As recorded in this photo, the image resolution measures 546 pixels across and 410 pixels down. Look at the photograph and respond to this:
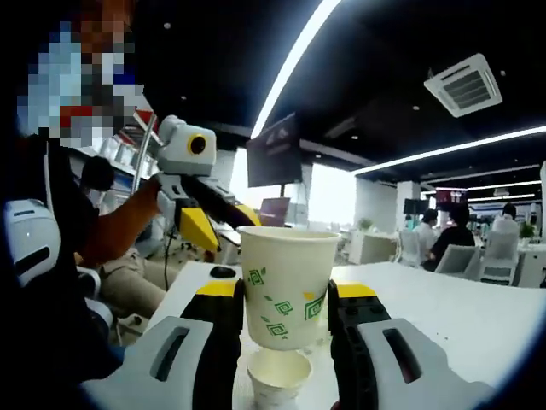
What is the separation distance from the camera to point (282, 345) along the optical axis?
0.098 m

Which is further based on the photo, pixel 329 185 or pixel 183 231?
pixel 329 185

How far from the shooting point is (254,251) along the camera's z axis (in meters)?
0.100

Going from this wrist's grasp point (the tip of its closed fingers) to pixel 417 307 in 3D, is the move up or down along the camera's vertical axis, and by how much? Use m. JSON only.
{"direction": "down", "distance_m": 0.284}

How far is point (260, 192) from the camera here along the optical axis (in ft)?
15.639

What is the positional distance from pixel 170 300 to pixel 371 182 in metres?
6.411

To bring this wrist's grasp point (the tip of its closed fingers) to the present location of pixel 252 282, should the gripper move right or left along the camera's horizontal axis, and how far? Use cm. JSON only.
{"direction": "left", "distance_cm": 3.2}

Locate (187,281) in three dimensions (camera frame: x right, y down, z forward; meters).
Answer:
(-0.314, 0.265, 0.477)

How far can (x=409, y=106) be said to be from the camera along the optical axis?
6.728 feet

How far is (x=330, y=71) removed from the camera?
6.261ft

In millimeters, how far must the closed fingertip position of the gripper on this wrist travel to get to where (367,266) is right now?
994

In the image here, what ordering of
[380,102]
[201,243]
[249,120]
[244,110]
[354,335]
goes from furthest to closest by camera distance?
[249,120] → [244,110] → [380,102] → [201,243] → [354,335]

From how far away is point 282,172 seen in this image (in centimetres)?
94.4

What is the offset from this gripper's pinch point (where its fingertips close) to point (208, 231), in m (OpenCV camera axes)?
(-0.078, -0.027, 0.019)

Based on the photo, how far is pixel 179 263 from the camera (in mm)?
2387

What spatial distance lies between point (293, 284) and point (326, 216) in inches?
209.28

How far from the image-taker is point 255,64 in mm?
1875

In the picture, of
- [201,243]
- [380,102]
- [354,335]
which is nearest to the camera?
[354,335]

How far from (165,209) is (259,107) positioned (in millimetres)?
3227

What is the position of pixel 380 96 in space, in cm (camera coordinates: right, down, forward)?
(144.0, -154.0, 213.1)

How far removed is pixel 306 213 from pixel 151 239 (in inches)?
157.95

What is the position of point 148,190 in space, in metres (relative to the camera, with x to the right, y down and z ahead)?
(-0.223, -0.015, 0.234)

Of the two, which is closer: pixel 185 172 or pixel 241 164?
pixel 185 172

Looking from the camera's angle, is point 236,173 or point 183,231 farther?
point 236,173

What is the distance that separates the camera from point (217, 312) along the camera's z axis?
0.067m

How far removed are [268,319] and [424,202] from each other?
4670 mm

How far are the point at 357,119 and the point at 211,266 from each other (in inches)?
130.35
